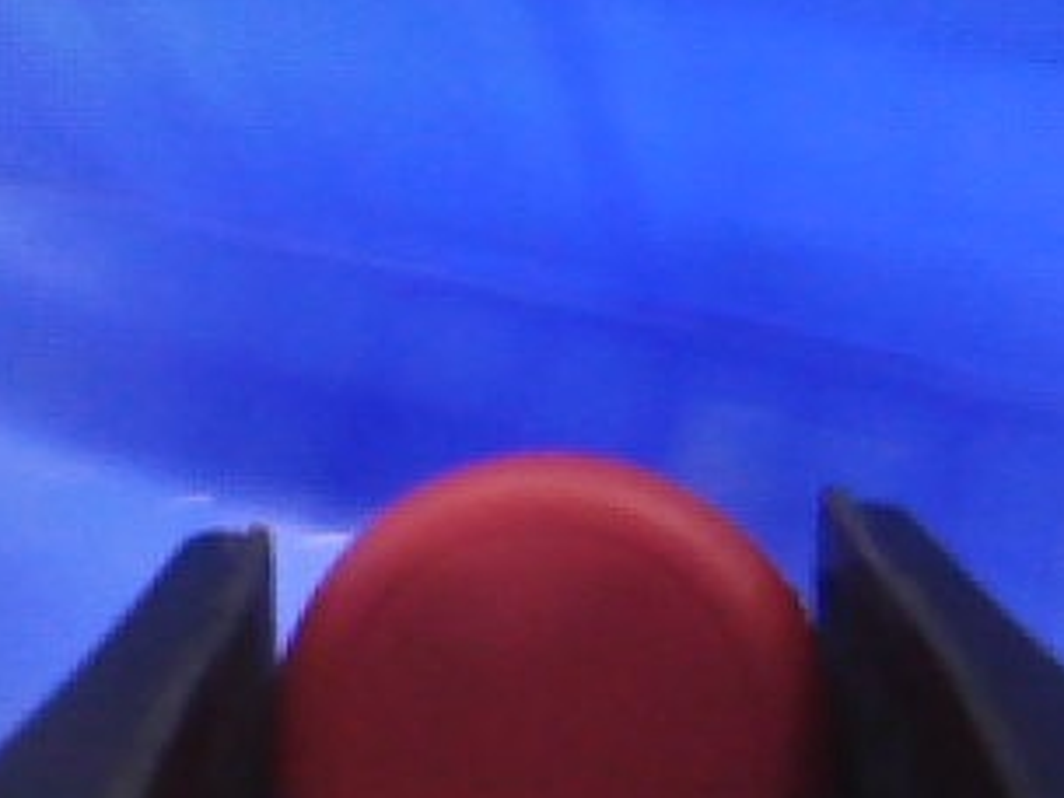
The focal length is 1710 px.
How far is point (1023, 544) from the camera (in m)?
0.229
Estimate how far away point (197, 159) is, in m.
0.248
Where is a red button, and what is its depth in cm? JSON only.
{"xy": [551, 708], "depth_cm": 10.1}
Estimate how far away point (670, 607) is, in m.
0.102
